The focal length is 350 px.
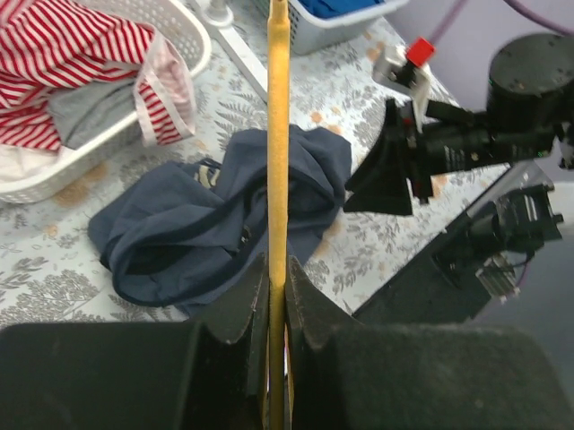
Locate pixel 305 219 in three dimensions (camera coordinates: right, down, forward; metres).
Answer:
(0.034, 0.002, 0.468)

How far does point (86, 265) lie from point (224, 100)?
0.312 m

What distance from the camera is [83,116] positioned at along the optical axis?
15.69 inches

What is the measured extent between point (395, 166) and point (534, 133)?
121mm

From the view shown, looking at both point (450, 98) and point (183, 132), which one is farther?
point (450, 98)

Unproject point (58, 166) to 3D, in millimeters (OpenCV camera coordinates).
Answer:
(-221, -52, 347)

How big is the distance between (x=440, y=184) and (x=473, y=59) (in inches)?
11.99

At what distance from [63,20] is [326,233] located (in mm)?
408

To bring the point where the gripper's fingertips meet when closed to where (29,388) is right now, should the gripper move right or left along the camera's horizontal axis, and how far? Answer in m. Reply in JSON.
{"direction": "left", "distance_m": 0.020}

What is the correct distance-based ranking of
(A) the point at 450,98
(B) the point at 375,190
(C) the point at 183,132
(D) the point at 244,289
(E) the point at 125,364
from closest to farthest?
(E) the point at 125,364 → (D) the point at 244,289 → (B) the point at 375,190 → (C) the point at 183,132 → (A) the point at 450,98

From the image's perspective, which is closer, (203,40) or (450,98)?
(203,40)

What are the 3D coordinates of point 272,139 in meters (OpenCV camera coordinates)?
(-0.002, -0.023, 0.102)

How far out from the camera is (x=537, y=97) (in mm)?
255

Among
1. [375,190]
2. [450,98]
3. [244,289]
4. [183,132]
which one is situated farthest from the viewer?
[450,98]

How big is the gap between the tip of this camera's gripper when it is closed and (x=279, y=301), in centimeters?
4.0

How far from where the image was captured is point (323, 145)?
1.580 feet

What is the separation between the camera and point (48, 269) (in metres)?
0.389

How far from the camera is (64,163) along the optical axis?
0.350 m

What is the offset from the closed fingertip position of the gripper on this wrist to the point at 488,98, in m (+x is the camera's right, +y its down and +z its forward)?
(0.176, -0.119, 0.142)

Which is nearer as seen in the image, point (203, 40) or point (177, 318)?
point (177, 318)

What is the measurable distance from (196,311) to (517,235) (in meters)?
0.443

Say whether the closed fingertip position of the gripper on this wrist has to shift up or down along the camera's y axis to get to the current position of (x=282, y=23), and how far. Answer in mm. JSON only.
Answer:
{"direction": "up", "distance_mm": 74}

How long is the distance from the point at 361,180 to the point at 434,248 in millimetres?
238

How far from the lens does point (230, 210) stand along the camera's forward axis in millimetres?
394

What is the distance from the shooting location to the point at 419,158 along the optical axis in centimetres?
34.1

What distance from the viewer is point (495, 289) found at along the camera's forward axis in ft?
1.915

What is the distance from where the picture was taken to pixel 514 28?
65.0 centimetres
